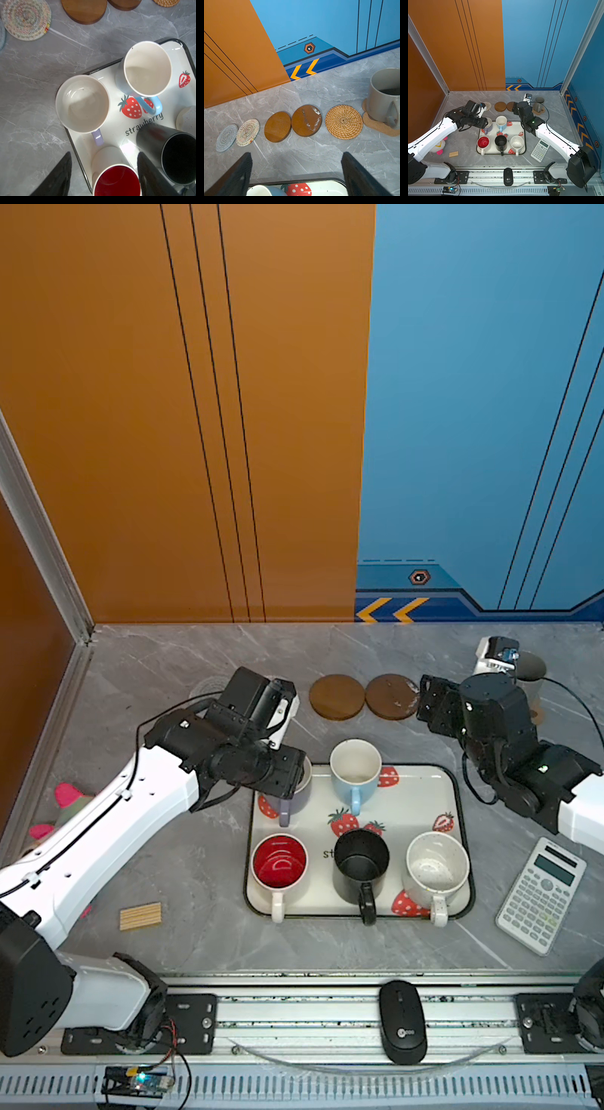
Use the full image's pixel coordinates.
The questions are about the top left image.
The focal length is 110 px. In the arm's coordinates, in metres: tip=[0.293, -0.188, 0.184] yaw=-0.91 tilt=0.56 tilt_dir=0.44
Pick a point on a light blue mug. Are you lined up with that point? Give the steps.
Light blue mug: at (147, 68)
Where the gripper would land: (96, 132)
Offset right in the image ≈ 0.109 m
Offset up in the image ≈ 0.117 m
Image right, in the arm's axes = (cos(yaw), sin(yaw)) = (cos(-0.91), sin(-0.91)) = (0.614, -0.790)
Image up, in the arm's axes = (-sin(yaw), cos(yaw)) = (0.790, 0.614)
Move = offset right × image right + offset up × image up = 0.109 × (0.614, -0.790) + 0.117 × (0.790, 0.614) = (0.159, -0.014) m
New position = tip + move = (0.293, -0.188) + (0.159, -0.014) = (0.452, -0.202) m
Distance to move = √(0.159² + (-0.014)²) = 0.160 m
Lined up (within 0.02 m)? 0.160 ≥ 0.02, so no
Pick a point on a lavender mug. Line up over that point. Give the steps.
Lavender mug: at (82, 103)
Where the gripper would land: (96, 132)
Offset right in the image ≈ -0.029 m
Offset up in the image ≈ 0.049 m
Image right, in the arm's axes = (cos(yaw), sin(yaw)) = (cos(-0.91), sin(-0.91)) = (0.614, -0.790)
Image up, in the arm's axes = (-sin(yaw), cos(yaw)) = (0.790, 0.614)
Move = offset right × image right + offset up × image up = -0.029 × (0.614, -0.790) + 0.049 × (0.790, 0.614) = (0.021, 0.053) m
New position = tip + move = (0.293, -0.188) + (0.021, 0.053) = (0.314, -0.135) m
Distance to move = √(0.021² + 0.053²) = 0.057 m
Lined up already (within 0.02 m)? 0.057 ≥ 0.02, so no
